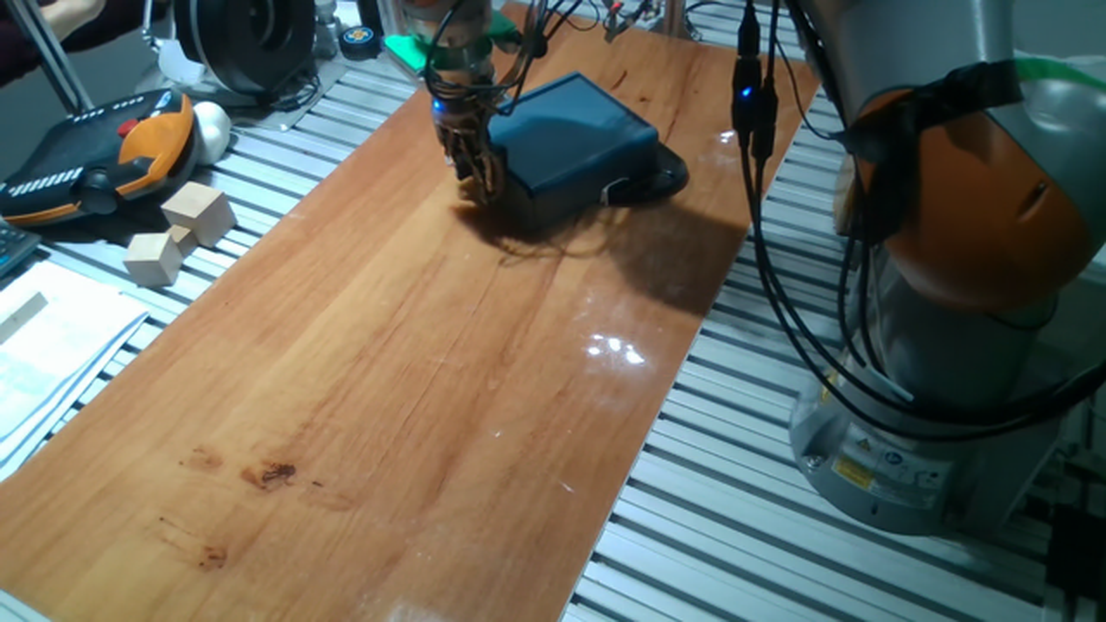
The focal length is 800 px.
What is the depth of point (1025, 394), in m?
0.665
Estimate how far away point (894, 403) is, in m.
0.680
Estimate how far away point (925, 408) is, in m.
0.666
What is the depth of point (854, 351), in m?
0.707
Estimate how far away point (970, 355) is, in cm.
65.3
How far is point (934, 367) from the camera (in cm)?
66.0
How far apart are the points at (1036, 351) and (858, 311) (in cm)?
14.2
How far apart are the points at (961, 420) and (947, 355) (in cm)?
5.7
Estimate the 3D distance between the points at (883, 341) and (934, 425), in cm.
8.1
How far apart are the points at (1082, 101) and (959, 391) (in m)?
0.239
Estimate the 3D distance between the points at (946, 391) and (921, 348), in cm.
4.0
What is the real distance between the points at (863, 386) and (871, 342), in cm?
4.0
